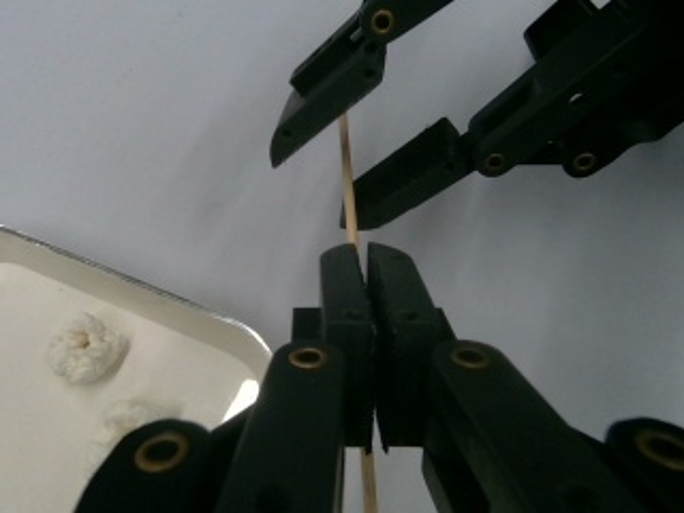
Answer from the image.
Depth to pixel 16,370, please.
The distance between the camera and pixel 16,370 comes out to 15.4 cm.

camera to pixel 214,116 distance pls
Seen from the camera, pixel 214,116 lies at a depth of 20.5 cm.

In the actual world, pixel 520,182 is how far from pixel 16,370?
The 3D distance between pixel 520,182 and pixel 16,370 comes to 20.1 cm.

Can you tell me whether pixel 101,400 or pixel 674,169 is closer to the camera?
Comparing pixel 101,400 with pixel 674,169, the nearer to the camera is pixel 101,400.

